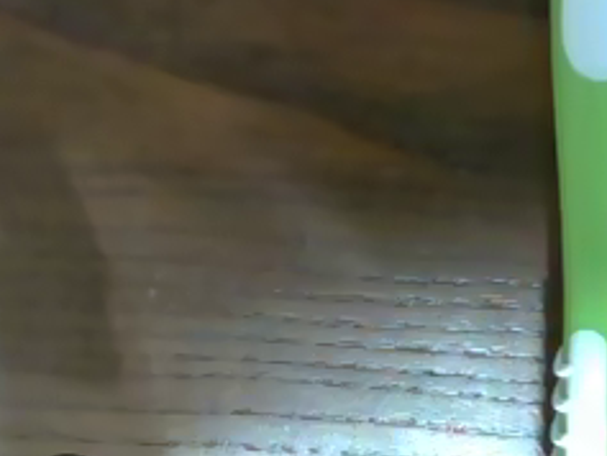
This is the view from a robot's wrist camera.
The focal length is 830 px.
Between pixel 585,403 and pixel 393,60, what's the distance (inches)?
1.9 inches

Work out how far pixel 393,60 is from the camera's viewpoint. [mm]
103 millimeters

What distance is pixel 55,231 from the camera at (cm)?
11.3 centimeters

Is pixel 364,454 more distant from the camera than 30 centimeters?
no

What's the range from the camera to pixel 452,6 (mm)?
100 millimeters

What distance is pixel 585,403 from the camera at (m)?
0.100 meters

